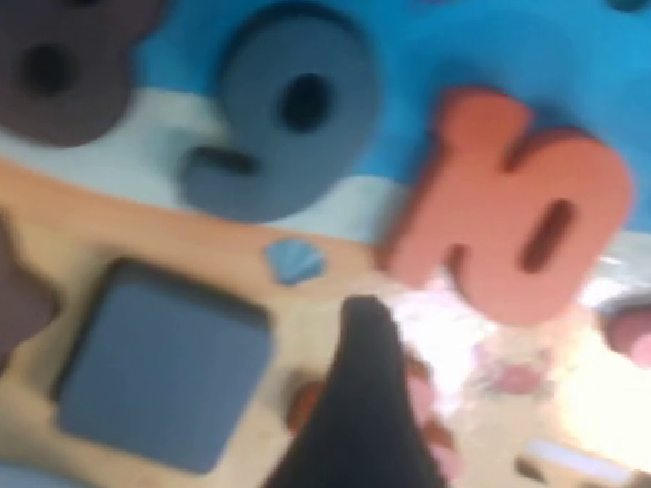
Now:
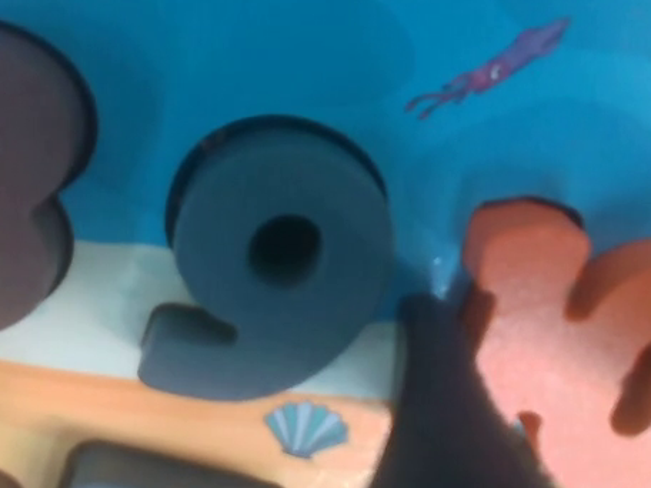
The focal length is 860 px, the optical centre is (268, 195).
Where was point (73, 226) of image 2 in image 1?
[145, 73]
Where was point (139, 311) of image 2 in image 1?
[182, 150]
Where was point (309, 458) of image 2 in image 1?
[292, 287]
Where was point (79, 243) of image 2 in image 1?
[146, 89]
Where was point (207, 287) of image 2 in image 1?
[243, 125]
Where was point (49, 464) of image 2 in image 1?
[90, 274]
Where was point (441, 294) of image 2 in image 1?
[411, 157]
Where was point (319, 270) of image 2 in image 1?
[329, 121]
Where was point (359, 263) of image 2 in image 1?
[359, 119]
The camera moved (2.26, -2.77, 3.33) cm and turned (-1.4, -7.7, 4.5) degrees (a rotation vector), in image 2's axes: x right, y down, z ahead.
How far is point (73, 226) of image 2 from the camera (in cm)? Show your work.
Same point in image 1: (145, 73)
Lens distortion: small
With the camera's turn undone = (145, 73) rotated by (1.4, 7.7, -4.5) degrees = (251, 58)
Parallax in x = 251 − 73 = 178 px
Pixels from centre = 251 − 268 = -17 px
Depth = (focal length × move right − pixels from centre × move ahead) / parallax = (860 × 2.26 − (-17) × 3.33) / 178 = (1943.6 − (-56.61)) / 178 = 2000.21 / 178 = 11.2 cm
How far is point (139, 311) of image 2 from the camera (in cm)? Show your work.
Same point in image 1: (182, 150)
Lens distortion: small
With the camera's turn undone = (182, 150) rotated by (1.4, 7.7, -4.5) degrees = (294, 131)
Parallax in y = 131 − 311 = -180 px
Pixels from centre = 131 − 195 = -64 px
Depth = (focal length × move down − pixels from centre × move ahead) / parallax = (860 × (-2.77) − (-64) × 3.33) / (-180) = (-2382.2 − (-213.12)) / (-180) = -2169.08 / (-180) = 12.1 cm
